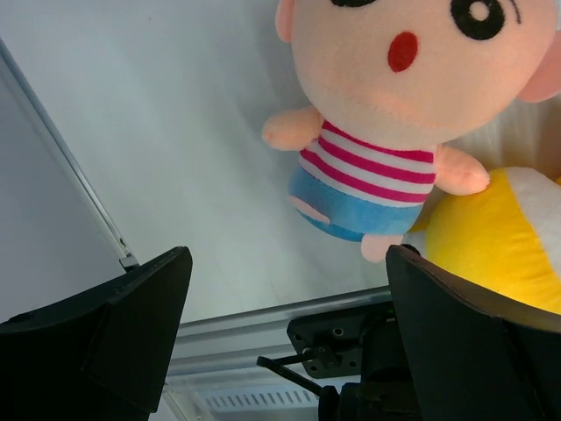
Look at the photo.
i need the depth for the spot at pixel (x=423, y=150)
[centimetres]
18.5 centimetres.

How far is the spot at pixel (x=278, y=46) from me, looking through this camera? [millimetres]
235 millimetres.

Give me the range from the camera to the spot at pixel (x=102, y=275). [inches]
15.4 inches.

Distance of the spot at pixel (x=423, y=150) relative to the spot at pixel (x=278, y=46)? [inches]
4.9 inches.

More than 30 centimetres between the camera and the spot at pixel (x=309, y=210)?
No.

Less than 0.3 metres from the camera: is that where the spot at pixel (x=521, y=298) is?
Yes.

